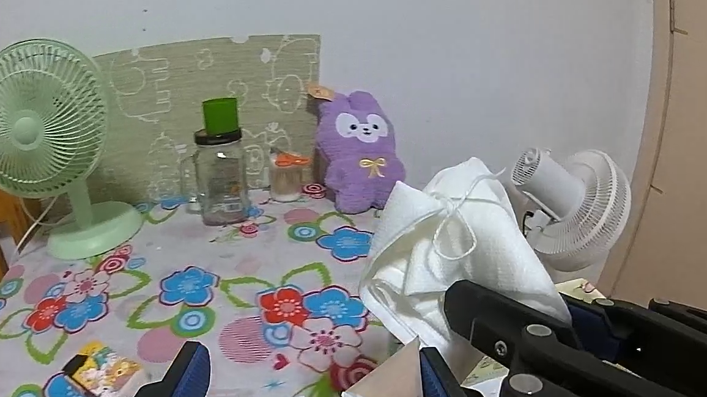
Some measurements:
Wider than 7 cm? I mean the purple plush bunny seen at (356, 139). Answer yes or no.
yes
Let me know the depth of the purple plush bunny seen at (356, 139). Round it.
58 cm
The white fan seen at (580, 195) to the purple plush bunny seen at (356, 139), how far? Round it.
50 cm
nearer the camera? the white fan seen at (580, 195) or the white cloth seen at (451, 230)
the white cloth
